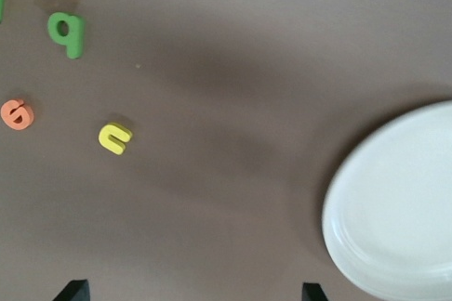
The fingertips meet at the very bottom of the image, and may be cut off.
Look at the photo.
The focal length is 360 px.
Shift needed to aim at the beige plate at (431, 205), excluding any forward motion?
Right 7.8 inches and up 0.0 inches
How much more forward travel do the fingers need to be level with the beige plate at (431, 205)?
Approximately 6.0 inches
